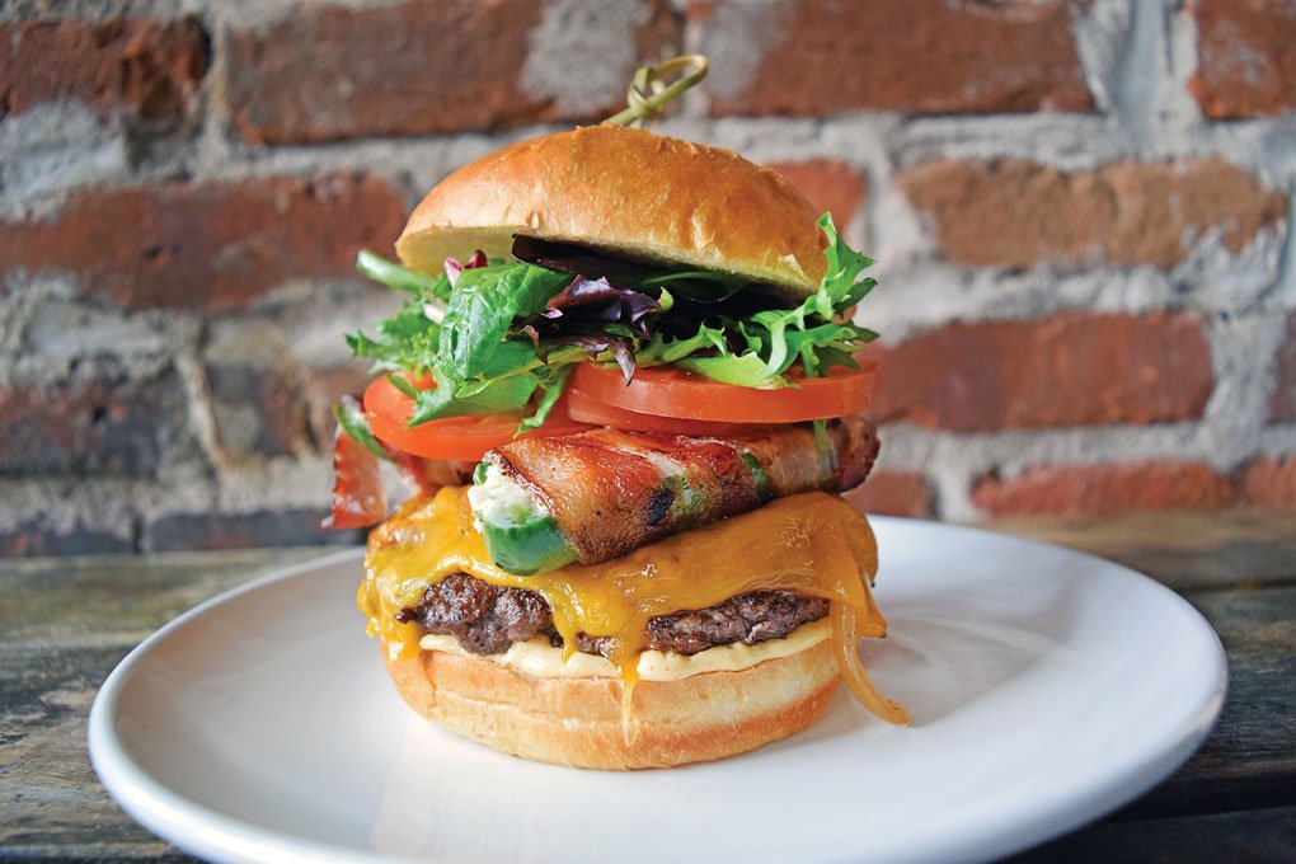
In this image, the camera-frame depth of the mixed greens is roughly 38.7 centimetres.
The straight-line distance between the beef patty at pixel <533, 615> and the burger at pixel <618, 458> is 4.2 centimetres.
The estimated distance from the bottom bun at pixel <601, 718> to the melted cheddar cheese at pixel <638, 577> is 3.4 centimetres.
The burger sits 37.2 centimetres from the camera.
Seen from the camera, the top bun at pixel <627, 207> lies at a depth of 37.9 centimetres.
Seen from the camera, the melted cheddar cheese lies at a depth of 36.9 centimetres.
